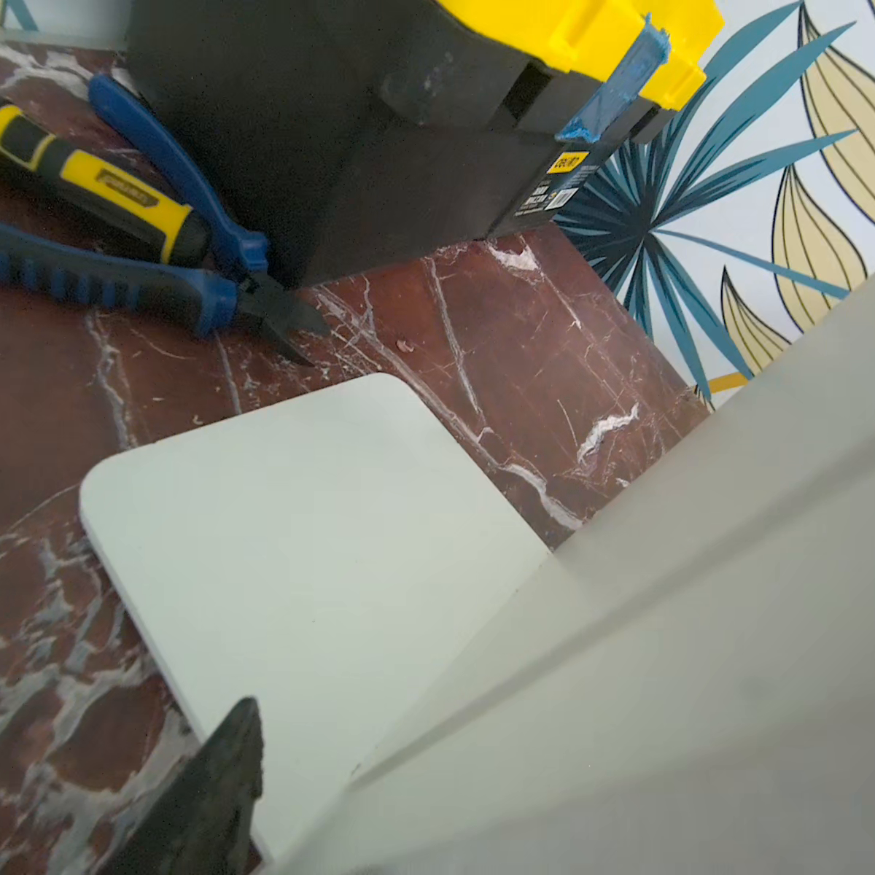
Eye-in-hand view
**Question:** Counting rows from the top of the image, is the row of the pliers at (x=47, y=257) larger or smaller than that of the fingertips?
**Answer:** smaller

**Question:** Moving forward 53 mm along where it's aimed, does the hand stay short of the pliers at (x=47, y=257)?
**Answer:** yes

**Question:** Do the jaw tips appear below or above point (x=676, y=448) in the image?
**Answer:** below

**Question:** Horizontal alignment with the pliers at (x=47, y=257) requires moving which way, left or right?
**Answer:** left

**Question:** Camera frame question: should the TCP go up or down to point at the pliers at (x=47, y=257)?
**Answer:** up

